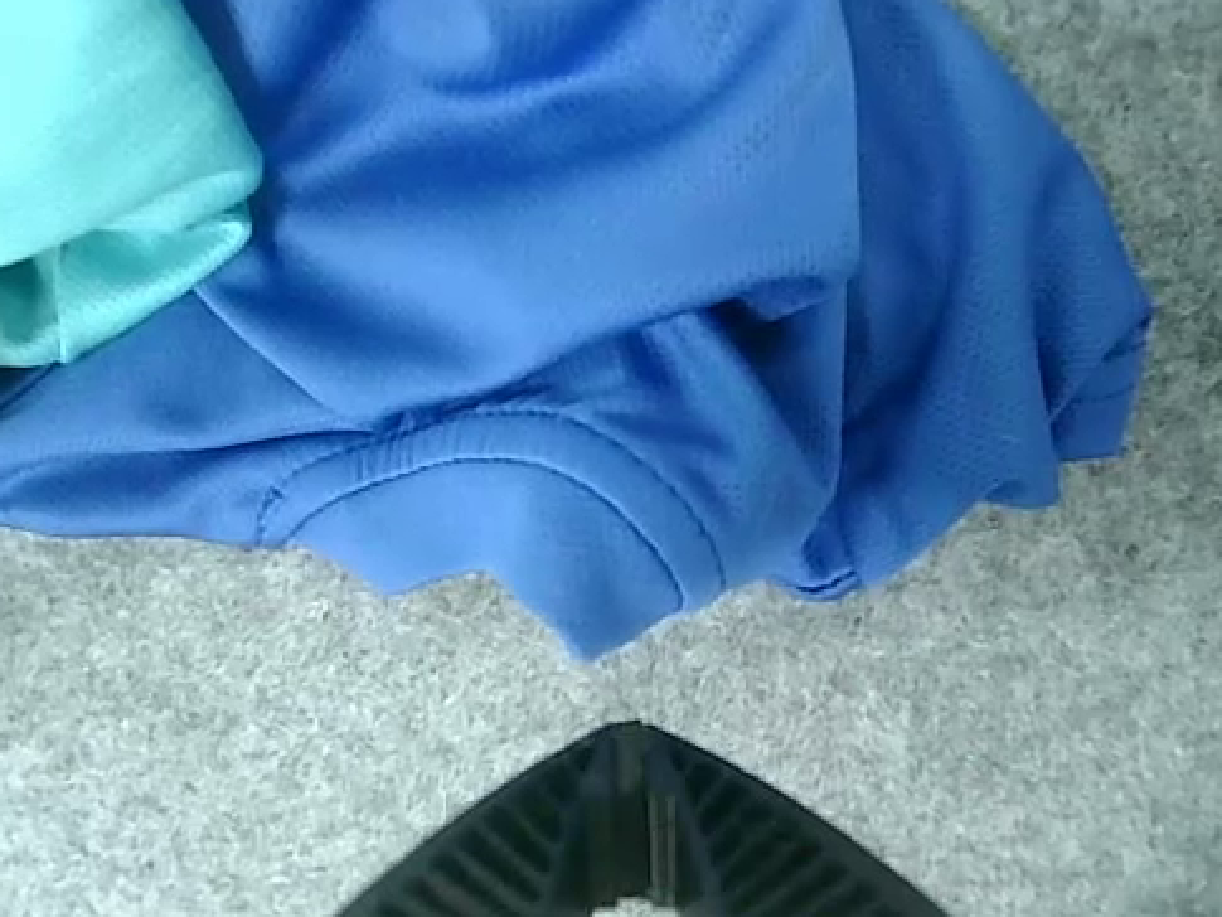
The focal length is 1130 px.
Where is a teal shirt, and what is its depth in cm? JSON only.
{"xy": [36, 159], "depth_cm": 14.1}
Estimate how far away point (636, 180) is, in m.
0.146
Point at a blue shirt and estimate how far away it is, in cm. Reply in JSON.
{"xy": [643, 285], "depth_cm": 14.7}
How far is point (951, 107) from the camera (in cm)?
16.7
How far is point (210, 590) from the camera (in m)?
0.210
